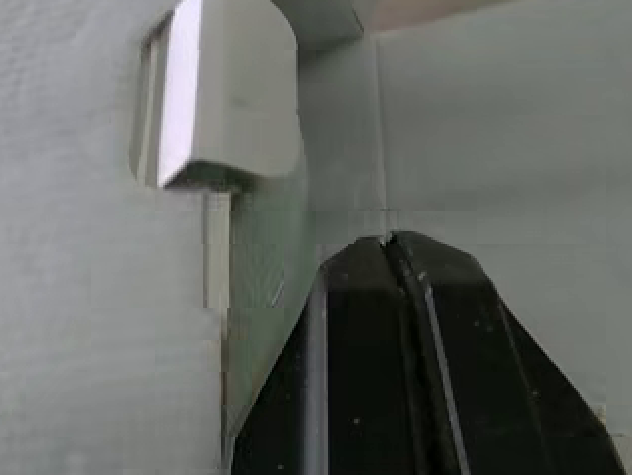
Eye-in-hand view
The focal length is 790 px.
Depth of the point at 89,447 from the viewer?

~3.2in

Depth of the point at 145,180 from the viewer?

~3.9in

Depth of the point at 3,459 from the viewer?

~3.4in

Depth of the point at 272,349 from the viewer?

~3.7in

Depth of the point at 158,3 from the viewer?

~4.6in

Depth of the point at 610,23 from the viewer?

~7.2in

